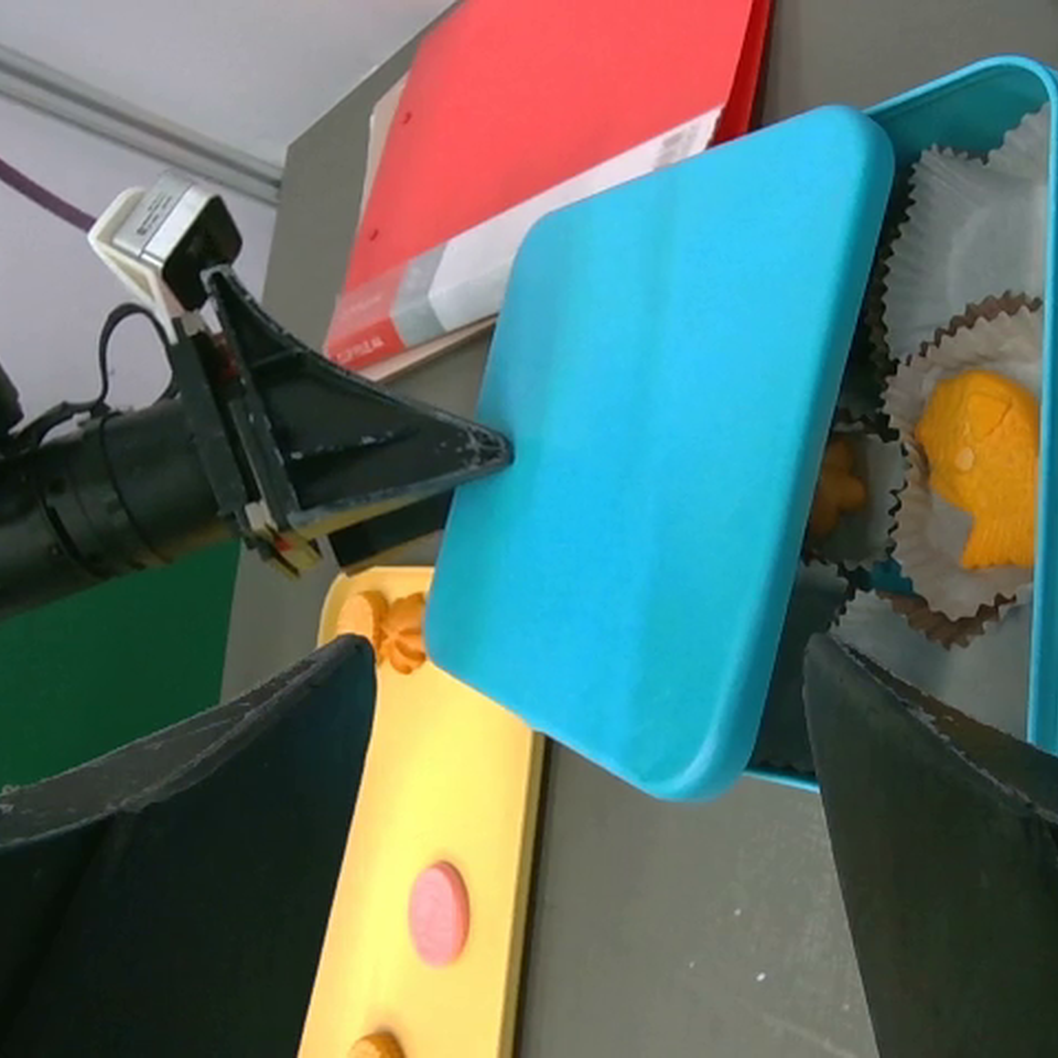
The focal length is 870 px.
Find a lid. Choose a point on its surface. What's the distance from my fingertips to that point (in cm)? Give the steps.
Where the fingertips would meet: at (588, 653), depth ≈ 14.9 cm
Lid: at (666, 362), depth ≈ 25.5 cm
Ahead = object depth - fingertip depth = 25.5 - 14.9 = 10.6 cm
Right of the fingertips ≈ 2.0 cm
Down from the fingertips ≈ -7.1 cm
Distance = sqrt(ahead^2 + right^2 + down^2) = sqrt(10.6^2 + 2.0^2 + (-7.1)^2) = 12.9 cm
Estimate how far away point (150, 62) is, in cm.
68.0
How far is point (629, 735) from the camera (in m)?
0.229
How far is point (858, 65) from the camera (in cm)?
30.8
